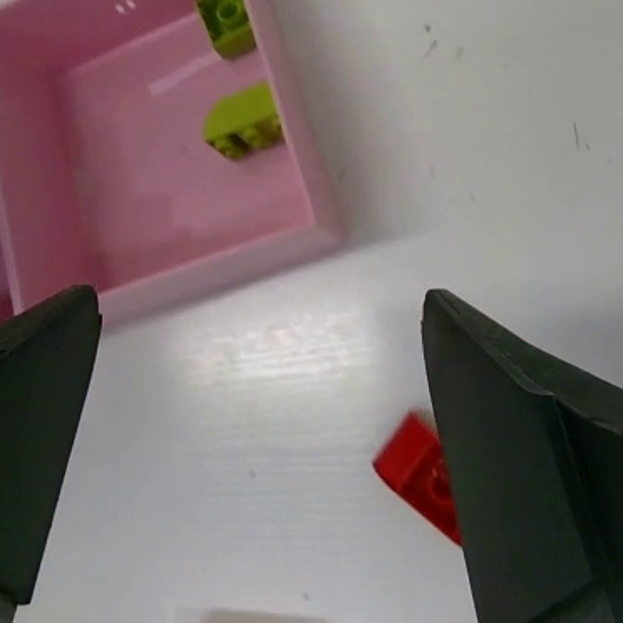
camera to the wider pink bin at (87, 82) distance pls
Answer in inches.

It's about 15.7 in away.

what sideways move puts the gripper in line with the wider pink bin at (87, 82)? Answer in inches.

Something like 4.5 in left.

